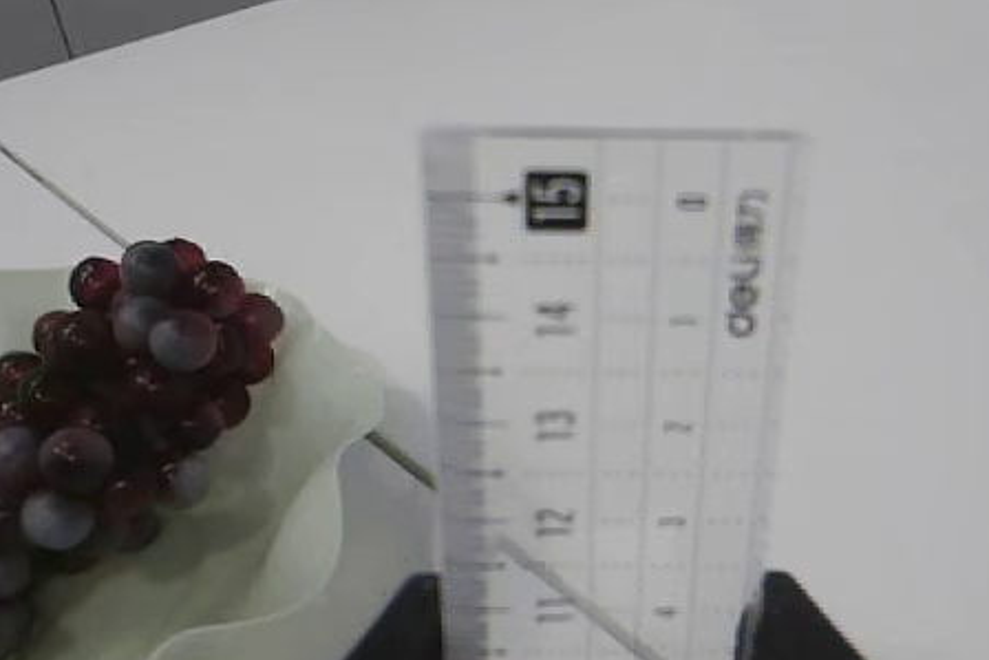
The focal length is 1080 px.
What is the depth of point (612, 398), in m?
0.094
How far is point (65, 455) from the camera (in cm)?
29.7
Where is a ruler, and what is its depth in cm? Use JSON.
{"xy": [614, 265], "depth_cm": 8.9}
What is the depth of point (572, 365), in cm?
9.2
